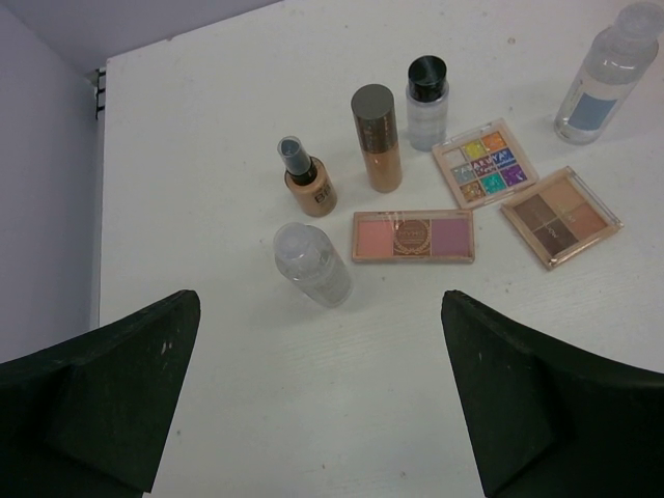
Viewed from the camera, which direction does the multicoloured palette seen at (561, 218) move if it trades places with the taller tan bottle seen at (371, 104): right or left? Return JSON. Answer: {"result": "left"}
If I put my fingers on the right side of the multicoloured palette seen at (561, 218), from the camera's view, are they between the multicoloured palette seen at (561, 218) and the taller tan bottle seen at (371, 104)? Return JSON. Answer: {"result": "no"}
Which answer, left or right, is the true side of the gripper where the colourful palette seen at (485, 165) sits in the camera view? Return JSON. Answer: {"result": "right"}
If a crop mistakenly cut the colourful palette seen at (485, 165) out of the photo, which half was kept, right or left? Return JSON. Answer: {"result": "left"}
